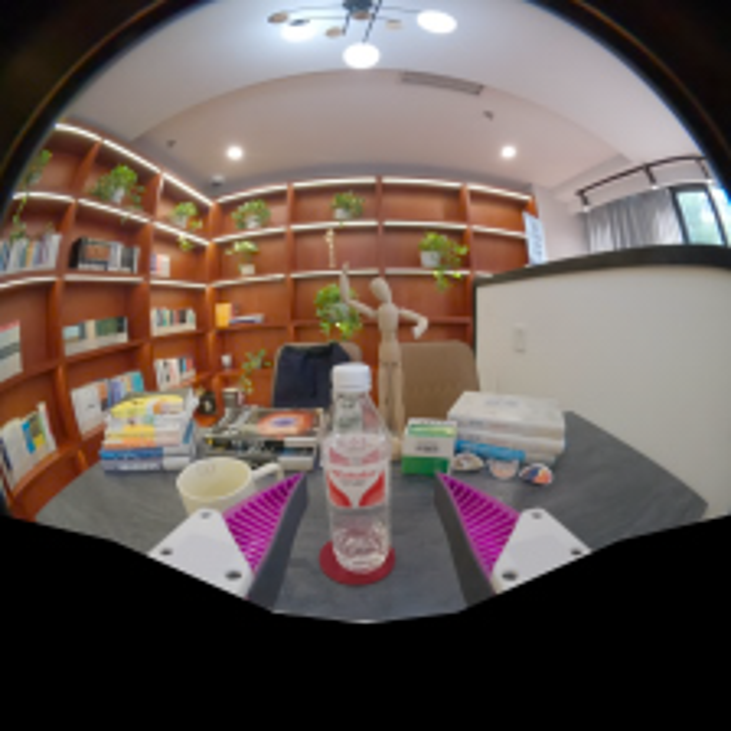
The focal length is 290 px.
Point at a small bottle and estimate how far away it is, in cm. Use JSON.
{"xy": [357, 445], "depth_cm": 22.0}
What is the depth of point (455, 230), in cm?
229.8
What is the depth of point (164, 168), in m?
1.300
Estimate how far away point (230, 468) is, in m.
0.290
